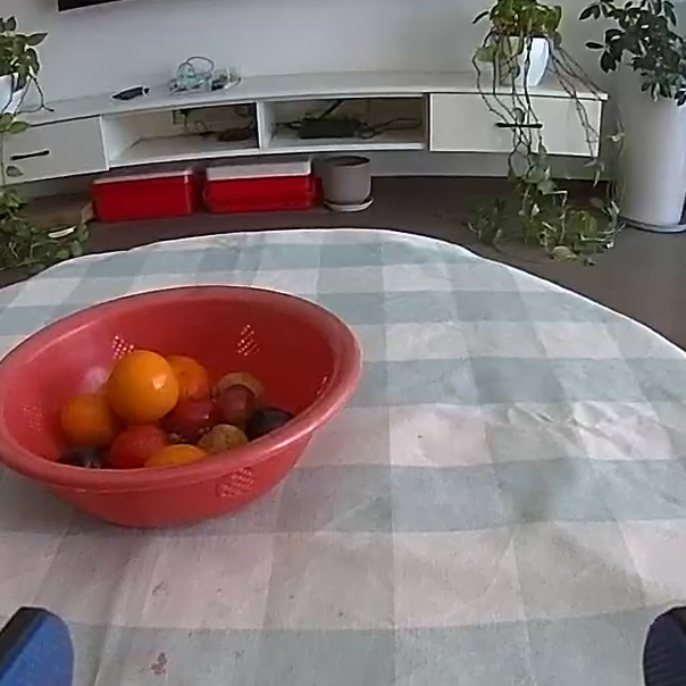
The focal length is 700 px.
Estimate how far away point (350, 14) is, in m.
2.002
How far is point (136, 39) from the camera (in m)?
2.014
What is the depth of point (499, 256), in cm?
183.0
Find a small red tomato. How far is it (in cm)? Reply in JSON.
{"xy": [135, 442], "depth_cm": 33.2}
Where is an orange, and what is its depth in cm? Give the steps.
Position in the image: (141, 386)
Endpoints: (142, 350), (142, 423)
Apparent size = 423 - 350 = 73 px
True size: about 3.8 cm
Depth = focal length * true size / apparent size = 700 * 3.8 / 73 = 36.4 cm
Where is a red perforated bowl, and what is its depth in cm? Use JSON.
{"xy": [299, 350], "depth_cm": 38.9}
